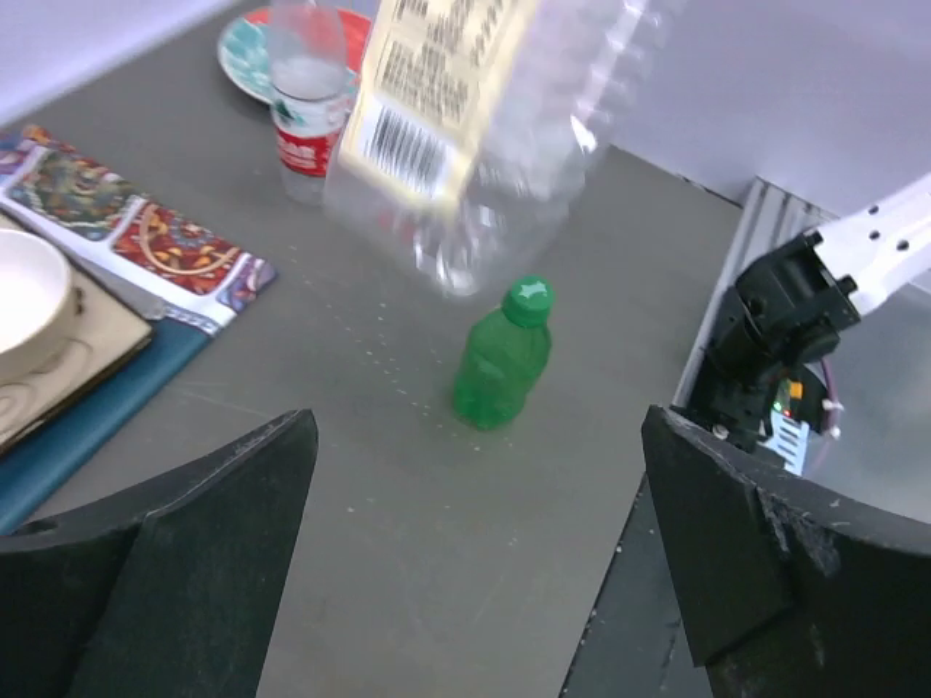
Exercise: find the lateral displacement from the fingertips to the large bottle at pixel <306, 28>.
left by 13.4 centimeters
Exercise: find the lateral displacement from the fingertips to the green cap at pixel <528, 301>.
right by 3.2 centimeters
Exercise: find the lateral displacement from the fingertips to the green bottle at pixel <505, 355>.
right by 1.9 centimeters
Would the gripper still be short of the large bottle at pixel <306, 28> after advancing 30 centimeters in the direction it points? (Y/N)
Y
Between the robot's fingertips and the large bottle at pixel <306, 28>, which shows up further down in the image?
the robot's fingertips
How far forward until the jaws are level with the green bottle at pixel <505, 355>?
16.6 centimeters
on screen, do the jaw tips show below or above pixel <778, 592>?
above
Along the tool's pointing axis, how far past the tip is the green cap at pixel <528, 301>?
17.0 centimeters
